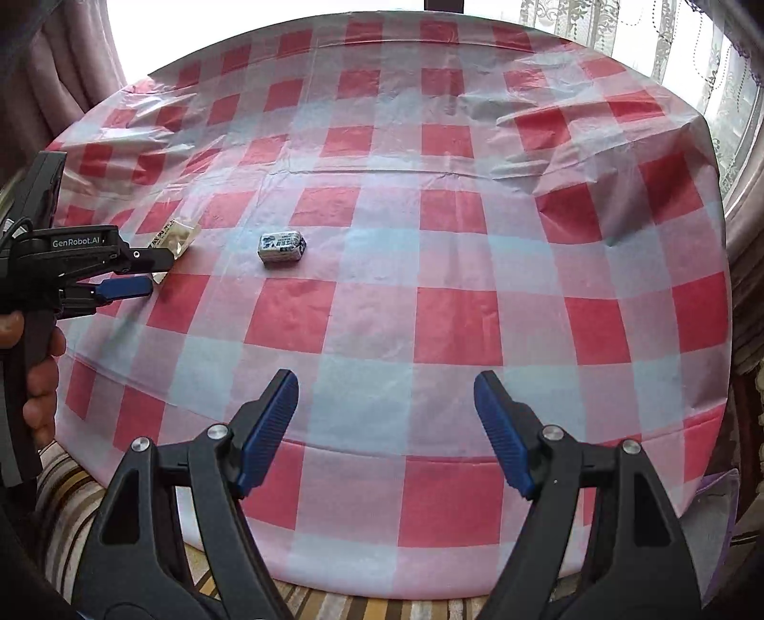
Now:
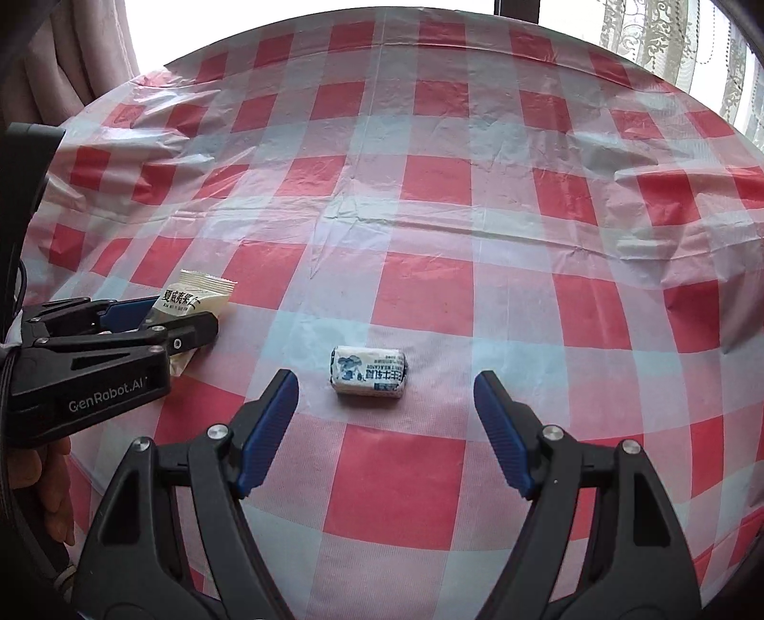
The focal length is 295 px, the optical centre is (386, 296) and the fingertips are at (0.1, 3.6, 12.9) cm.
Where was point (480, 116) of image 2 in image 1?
[386, 93]
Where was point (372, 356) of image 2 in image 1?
[281, 234]
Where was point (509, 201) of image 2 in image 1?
[398, 148]
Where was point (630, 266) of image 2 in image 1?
[502, 183]
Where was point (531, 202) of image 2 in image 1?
[416, 147]
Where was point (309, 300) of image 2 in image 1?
[252, 220]
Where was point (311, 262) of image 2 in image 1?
[256, 200]
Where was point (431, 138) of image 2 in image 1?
[347, 114]
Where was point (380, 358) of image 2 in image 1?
[285, 235]
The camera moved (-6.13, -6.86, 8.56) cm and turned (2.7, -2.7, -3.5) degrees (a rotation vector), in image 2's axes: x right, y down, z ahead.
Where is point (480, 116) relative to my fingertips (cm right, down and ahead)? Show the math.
Match in image 1: (386, 93)
Lens distortion: too large to triangulate
Estimated depth ≈ 23.9 cm
Right of the camera ≈ 9.2 cm
Down from the camera ≈ -17.7 cm
Offset = (right, down, depth) - fingertips = (9.2, -17.7, 23.9) - (0.1, 3.6, 12.9) = (9.1, -21.3, 11.0) cm
Between the fingers? no
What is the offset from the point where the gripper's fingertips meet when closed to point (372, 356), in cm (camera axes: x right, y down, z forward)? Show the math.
Match in image 1: (281, 234)
Lens distortion: small
Without the rotation = (281, 234) rotated by (-2.7, 2.7, 3.5) degrees = (301, 243)
Parallax in y = 243 - 356 = -113 px
Pixels from centre = 243 - 296 = -53 px
Depth = (focal length × move down - pixels from centre × move ahead) / parallax = (295 × (-6.86) - (-53) × 8.56) / (-113) = (-2023.7 - (-453.68)) / (-113) = -1570.02 / (-113) = 13.9 cm
Right of the camera = (x - centre x) × depth / focal length = (372 - 386) × 13.9 / 295 = -0.7 cm
Down from the camera = (y - centre y) × depth / focal length = (356 - 296) × 13.9 / 295 = 2.8 cm
Offset = (right, down, depth) - fingertips = (-0.7, 2.8, 13.9) - (0.1, 3.6, 12.9) = (-0.8, -0.8, 1.0) cm
Between the fingers? maybe
